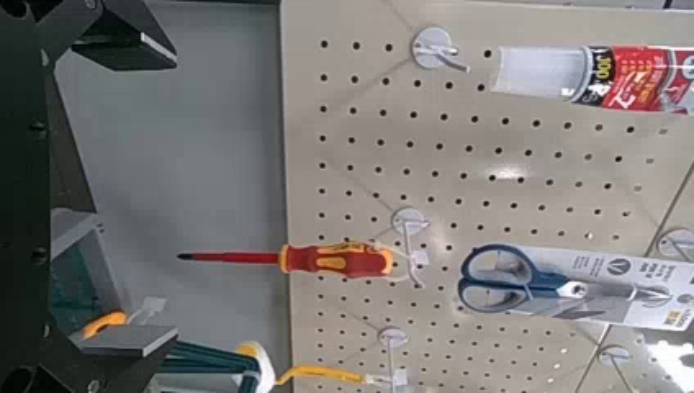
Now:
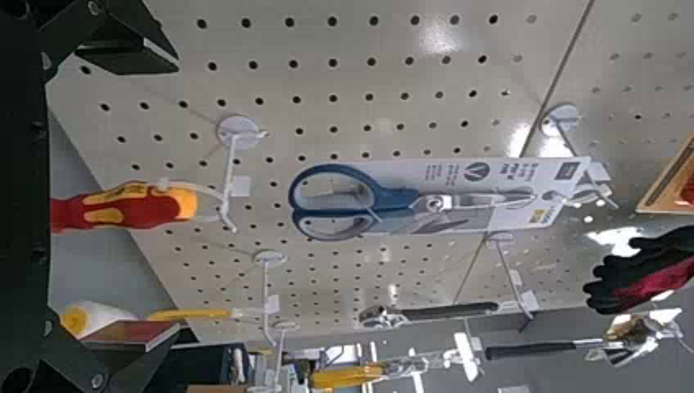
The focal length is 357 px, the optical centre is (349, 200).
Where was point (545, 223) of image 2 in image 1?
[680, 327]
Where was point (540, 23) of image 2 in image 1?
[656, 164]
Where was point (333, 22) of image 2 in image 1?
[498, 151]
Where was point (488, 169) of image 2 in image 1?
[629, 266]
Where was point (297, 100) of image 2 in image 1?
[458, 202]
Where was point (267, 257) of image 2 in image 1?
[392, 335]
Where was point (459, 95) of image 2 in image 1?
[586, 212]
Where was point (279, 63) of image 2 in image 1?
[453, 174]
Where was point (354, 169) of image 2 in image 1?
[519, 250]
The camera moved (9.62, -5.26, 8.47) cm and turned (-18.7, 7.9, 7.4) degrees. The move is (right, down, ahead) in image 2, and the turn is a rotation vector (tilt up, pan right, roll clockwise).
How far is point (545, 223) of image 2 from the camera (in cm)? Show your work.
Match in image 1: (680, 327)
Lens distortion: small
Without the rotation = (680, 327) rotated by (18.7, -7.9, -7.4) degrees = (593, 165)
Shift in y = 165 - 223 = -58 px
Pixels from centre = 165 - 200 = -35 px
Depth = (focal length * move down - pixels from centre * move ahead) / shift = (357 * (-5.26) - (-35) * 8.47) / (-58) = (-1877.82 - (-296.45)) / (-58) = -1581.37 / (-58) = 27.3 cm
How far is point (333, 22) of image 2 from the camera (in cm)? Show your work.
Match in image 1: (498, 151)
Lens distortion: small
Without the rotation = (498, 151) rotated by (18.7, -7.9, -7.4) degrees = (440, 10)
Shift in x = 440 - 333 = 107 px
Pixels from centre = 440 - 349 = 91 px
Depth = (focal length * move right - pixels from centre * move ahead) / shift = (357 * 9.62 - 91 * 8.47) / 107 = (3434.34 - 770.77) / 107 = 2663.57 / 107 = 24.9 cm
